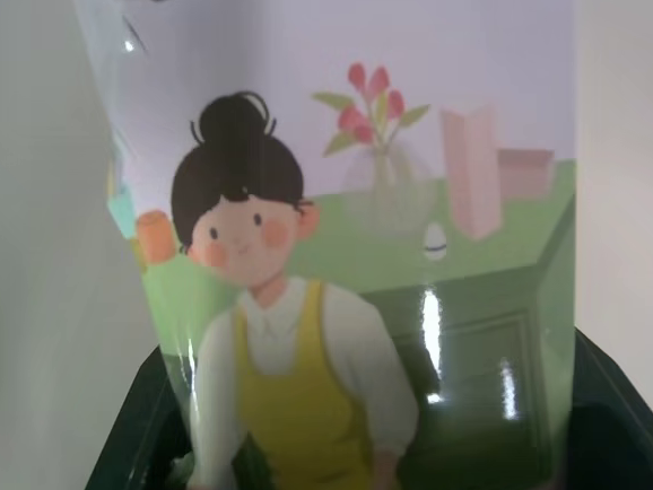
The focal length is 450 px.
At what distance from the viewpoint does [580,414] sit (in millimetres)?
65

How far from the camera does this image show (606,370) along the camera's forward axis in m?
0.069

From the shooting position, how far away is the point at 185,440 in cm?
6.4

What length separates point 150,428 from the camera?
0.207ft

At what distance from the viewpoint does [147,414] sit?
0.065 meters

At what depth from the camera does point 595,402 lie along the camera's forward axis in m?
0.064

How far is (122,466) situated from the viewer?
58 millimetres

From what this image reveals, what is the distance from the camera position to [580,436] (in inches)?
2.58
